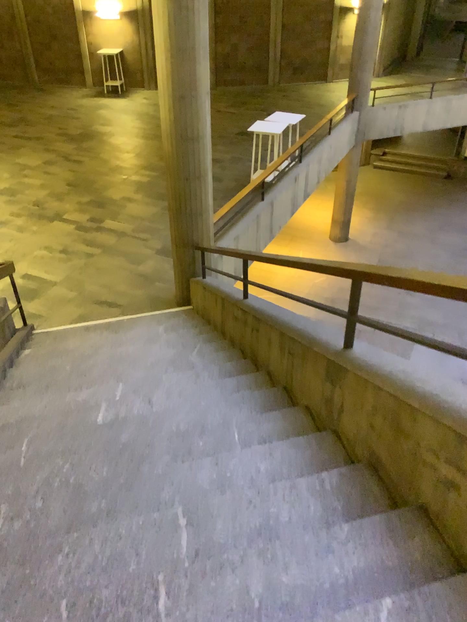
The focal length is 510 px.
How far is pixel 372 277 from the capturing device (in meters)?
2.01

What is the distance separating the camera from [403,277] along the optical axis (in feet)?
5.89

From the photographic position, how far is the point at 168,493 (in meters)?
2.17

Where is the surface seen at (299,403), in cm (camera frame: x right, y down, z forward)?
(38, 57, 294)

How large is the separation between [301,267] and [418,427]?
3.54ft

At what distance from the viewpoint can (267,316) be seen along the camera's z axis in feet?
11.1

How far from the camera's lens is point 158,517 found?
1.99 meters

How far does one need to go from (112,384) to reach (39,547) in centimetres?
188

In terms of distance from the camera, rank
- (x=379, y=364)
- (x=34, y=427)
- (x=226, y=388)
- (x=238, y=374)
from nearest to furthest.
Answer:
1. (x=379, y=364)
2. (x=34, y=427)
3. (x=226, y=388)
4. (x=238, y=374)

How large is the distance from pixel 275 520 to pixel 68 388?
2294mm

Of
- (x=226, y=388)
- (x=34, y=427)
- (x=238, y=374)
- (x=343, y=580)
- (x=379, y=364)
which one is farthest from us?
(x=238, y=374)

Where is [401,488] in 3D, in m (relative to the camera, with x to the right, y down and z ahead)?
(0.63, 0.69, 1.93)

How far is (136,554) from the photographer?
1805 millimetres

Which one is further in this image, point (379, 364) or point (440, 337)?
point (379, 364)

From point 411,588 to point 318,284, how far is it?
1.55 m

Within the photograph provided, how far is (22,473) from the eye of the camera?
251cm

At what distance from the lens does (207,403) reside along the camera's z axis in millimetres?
3154

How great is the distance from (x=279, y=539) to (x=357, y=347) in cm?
95

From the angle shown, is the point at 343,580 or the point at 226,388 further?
the point at 226,388

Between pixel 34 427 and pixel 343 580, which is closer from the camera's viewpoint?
pixel 343 580

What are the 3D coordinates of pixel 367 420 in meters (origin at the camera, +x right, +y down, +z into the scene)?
(0.56, 0.48, 2.13)

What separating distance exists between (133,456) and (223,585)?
3.54 ft

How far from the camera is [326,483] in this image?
6.88 feet
